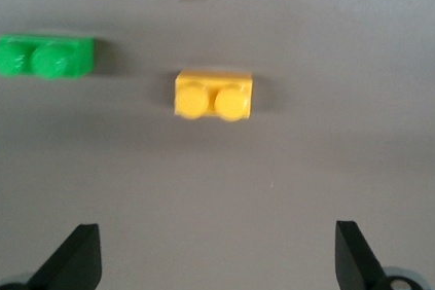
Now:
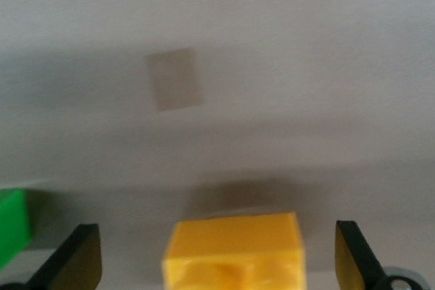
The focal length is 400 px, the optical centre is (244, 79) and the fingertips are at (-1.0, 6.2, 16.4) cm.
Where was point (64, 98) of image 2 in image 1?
out of view
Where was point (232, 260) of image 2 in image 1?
[213, 83]
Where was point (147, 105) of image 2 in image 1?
out of view
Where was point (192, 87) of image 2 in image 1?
out of view
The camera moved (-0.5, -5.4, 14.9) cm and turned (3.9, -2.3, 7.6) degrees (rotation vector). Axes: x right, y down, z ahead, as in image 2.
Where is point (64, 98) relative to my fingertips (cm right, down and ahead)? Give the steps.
Match in image 1: out of view, so can't triangulate
Depth: about 20.3 cm
Right of the camera = (x - centre x) * depth / focal length = (64 - 244) * 20.3 / 400 = -9.1 cm
Down from the camera = (y - centre y) * depth / focal length = (98 - 79) * 20.3 / 400 = 1.0 cm
From the fingertips = (right, down, depth) - fingertips = (-9.1, 1.0, 20.3) - (-1.0, 6.2, 16.4) = (-8.1, -5.2, 3.9) cm
If I closed now, would that point be between the fingertips? no
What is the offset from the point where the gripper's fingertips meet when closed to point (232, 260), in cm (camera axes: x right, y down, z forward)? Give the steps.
Match in image 1: (213, 83)
Lens distortion: small
Corrected for the turn = (213, 83) rotated by (-3.9, 2.3, -7.6) degrees = (232, 113)
Shift in y = 113 - 260 = -147 px
Pixels from centre = 113 - 79 = 34 px
Depth = (focal length * move down - pixels from centre * move ahead) / shift = (400 * (-5.4) - 34 * 14.9) / (-147) = (-2160 - 506.6) / (-147) = -2666.6 / (-147) = 18.1 cm
Right of the camera = (x - centre x) * depth / focal length = (232 - 244) * 18.1 / 400 = -0.5 cm
Down from the camera = (y - centre y) * depth / focal length = (260 - 79) * 18.1 / 400 = 8.2 cm
From the fingertips = (right, down, depth) - fingertips = (-0.5, 8.2, 18.1) - (-1.0, 6.2, 16.4) = (0.5, 2.0, 1.7) cm
If I closed now, would that point be between the fingertips? no
